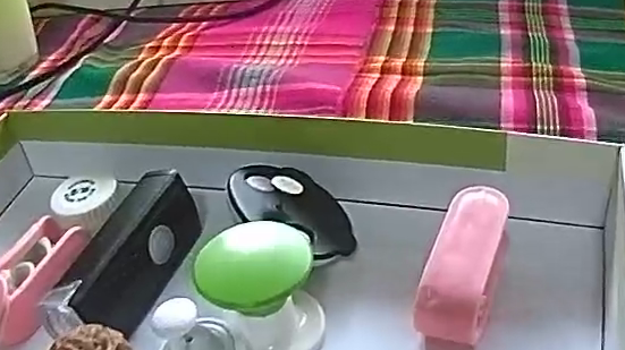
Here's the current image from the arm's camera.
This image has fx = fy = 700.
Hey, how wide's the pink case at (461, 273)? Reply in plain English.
The span of the pink case at (461, 273) from edge to edge is 20 mm.

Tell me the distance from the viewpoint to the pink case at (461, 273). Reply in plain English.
The pink case at (461, 273) has a depth from the camera of 190 mm.

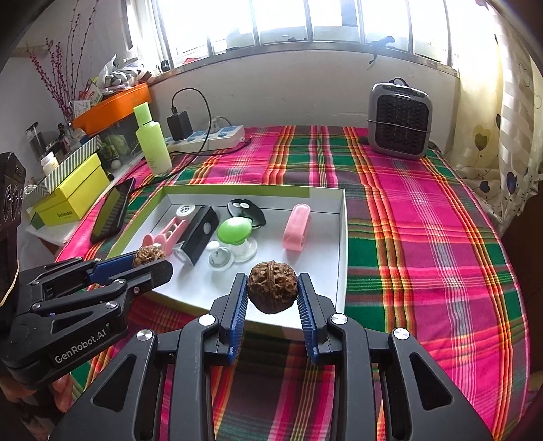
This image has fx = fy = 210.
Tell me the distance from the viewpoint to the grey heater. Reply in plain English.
The grey heater has a depth from the camera of 251 mm.

